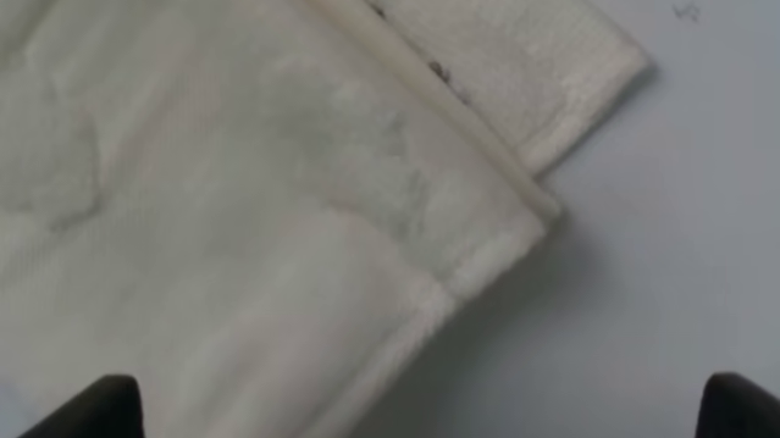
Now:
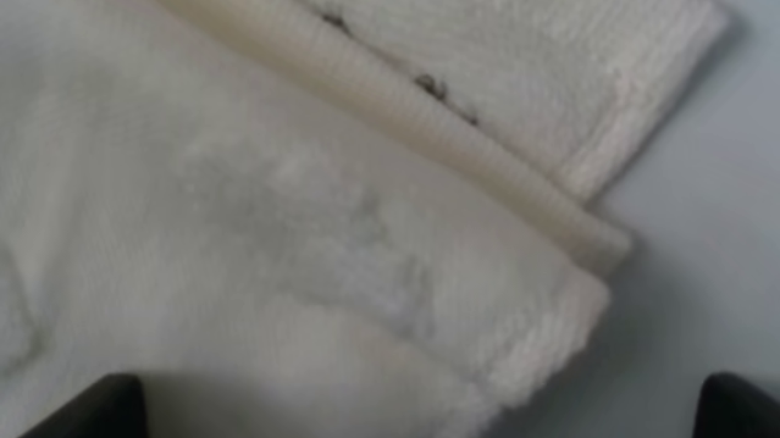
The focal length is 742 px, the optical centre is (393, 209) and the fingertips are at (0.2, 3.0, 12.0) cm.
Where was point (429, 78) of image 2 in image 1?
[438, 66]
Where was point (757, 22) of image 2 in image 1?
[665, 70]
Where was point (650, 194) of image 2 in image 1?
[578, 179]
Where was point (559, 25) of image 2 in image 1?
[535, 46]
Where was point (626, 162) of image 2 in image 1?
[565, 152]
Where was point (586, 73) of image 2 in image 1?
[548, 83]
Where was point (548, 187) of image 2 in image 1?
[509, 157]
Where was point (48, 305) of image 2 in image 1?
[113, 176]
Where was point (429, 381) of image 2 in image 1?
[404, 281]
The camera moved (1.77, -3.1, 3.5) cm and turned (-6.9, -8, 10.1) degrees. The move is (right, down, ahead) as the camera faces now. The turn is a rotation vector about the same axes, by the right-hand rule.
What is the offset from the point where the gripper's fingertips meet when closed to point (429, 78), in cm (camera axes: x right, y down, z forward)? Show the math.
Match in image 1: (438, 66)
Lens distortion: small
With the camera's turn undone = (438, 66) rotated by (6.9, 8, -10.1) degrees = (511, -48)
Parallax in y = -48 − 78 = -126 px
Pixels from centre = -48 − 209 = -257 px
Depth = (focal length × move down − pixels from centre × move ahead) / parallax = (742 × (-3.1) − (-257) × 3.5) / (-126) = (-2300.2 − (-899.5)) / (-126) = -1400.7 / (-126) = 11.1 cm
Right of the camera = (x − centre x) × depth / focal length = (429 − 393) × 11.1 / 742 = 0.5 cm
Down from the camera = (y − centre y) × depth / focal length = (78 − 209) × 11.1 / 742 = -2.0 cm
Offset = (right, down, depth) − fingertips = (0.5, -2.0, 11.1) − (0.2, 3.0, 12.0) = (0.3, -5.0, -0.9) cm
Would the fingertips close on that exact spot? no
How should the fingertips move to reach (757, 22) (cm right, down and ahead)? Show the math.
Match in image 1: (665, 70)
Lens distortion: small
With the camera's turn undone = (665, 70) rotated by (6.9, 8, -10.1) degrees = (761, -98)
Parallax in y = -98 − 22 = -120 px
Pixels from centre = -98 − 209 = -307 px
Depth = (focal length × move down − pixels from centre × move ahead) / parallax = (742 × (-3.1) − (-307) × 3.5) / (-120) = (-2300.2 − (-1074.5)) / (-120) = -1225.7 / (-120) = 10.2 cm
Right of the camera = (x − centre x) × depth / focal length = (757 − 393) × 10.2 / 742 = 5.0 cm
Down from the camera = (y − centre y) × depth / focal length = (22 − 209) × 10.2 / 742 = -2.6 cm
Offset = (right, down, depth) − fingertips = (5.0, -2.6, 10.2) − (0.2, 3.0, 12.0) = (4.8, -5.6, -1.8) cm
Would the fingertips close on that exact spot? no
